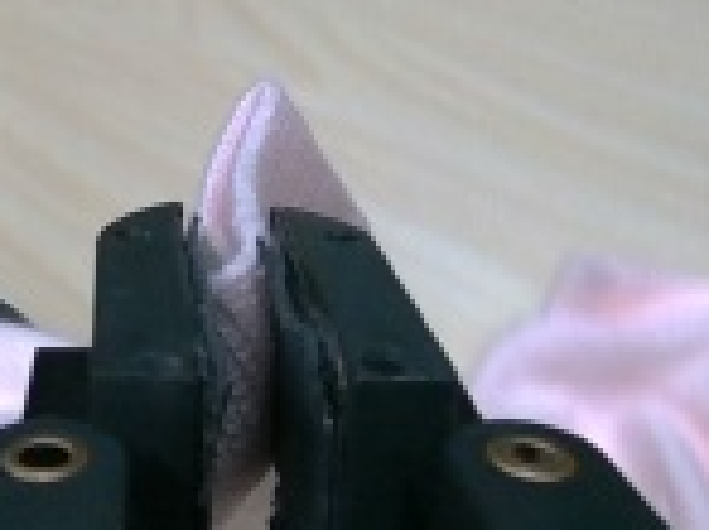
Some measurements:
* **range to the spot at pixel (402, 190):** 11.9 inches
* **the spot at pixel (325, 484) distance from viewpoint:** 3.1 inches
* **the spot at pixel (441, 228) depth value:** 11.5 inches
* **the spot at pixel (706, 373) depth value:** 9.0 inches
* **greater camera distance (the spot at pixel (422, 421), the spot at pixel (253, 238)):** the spot at pixel (253, 238)
